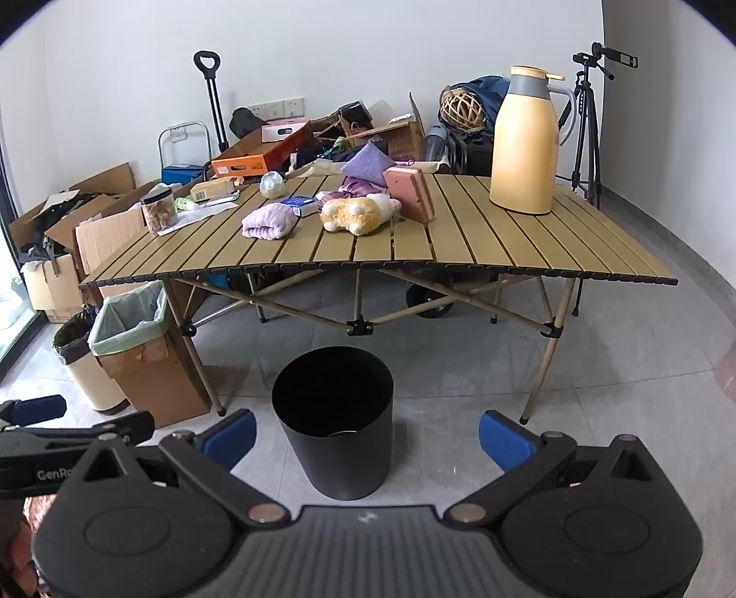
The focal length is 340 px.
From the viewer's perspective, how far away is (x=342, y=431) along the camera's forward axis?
0.797 metres

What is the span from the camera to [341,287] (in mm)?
1367

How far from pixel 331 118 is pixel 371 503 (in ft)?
4.379

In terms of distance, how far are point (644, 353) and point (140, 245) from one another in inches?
62.68

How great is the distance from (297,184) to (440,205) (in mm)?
422

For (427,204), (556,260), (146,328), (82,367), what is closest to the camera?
(556,260)

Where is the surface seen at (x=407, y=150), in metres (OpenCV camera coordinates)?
(0.122, -0.586, 0.994)

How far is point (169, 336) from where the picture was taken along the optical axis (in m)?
0.718

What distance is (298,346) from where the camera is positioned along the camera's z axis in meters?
1.102

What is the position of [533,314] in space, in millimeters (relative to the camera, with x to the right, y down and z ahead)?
(606, -63, 1166)

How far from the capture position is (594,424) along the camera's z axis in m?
0.777

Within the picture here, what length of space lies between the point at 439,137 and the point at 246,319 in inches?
37.21

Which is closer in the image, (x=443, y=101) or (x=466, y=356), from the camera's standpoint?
(x=466, y=356)

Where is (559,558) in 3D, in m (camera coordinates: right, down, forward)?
(0.030, 0.036, 0.039)

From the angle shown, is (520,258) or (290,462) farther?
(290,462)

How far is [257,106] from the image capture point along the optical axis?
4.009ft

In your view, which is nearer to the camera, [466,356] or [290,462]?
[290,462]

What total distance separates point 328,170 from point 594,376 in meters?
1.036

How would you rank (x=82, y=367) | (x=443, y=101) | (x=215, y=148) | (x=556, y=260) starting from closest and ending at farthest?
(x=556, y=260) < (x=82, y=367) < (x=443, y=101) < (x=215, y=148)

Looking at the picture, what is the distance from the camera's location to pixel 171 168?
1280 mm

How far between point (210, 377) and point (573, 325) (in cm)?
127.3

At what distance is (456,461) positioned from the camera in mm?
756

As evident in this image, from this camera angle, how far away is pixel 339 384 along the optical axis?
2.356 feet
